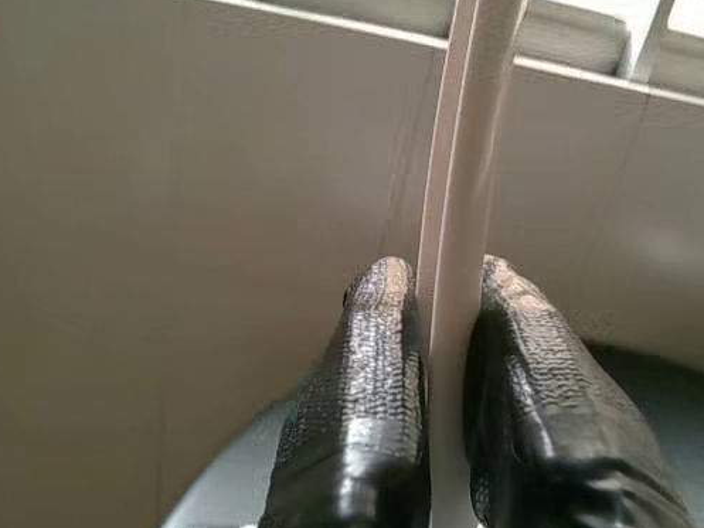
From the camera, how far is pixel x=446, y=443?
The depth is 80 millimetres.

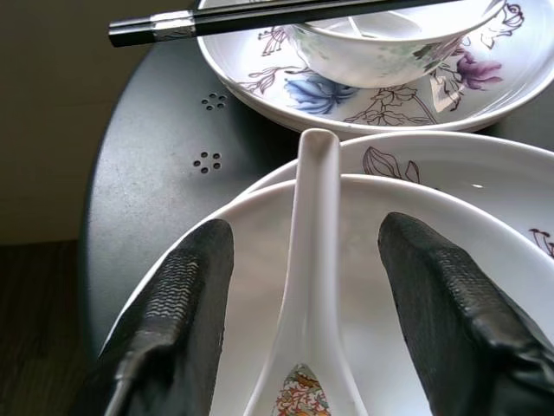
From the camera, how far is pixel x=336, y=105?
The depth is 207 millimetres.

